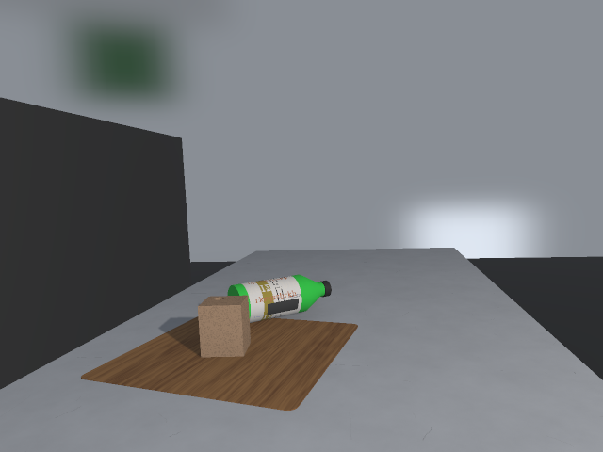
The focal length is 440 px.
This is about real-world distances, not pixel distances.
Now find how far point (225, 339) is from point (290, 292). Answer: 184mm
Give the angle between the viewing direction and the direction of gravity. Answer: 85 deg
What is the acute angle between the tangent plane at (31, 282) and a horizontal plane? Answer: 90 deg
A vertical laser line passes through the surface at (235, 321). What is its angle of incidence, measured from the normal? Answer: 90 deg
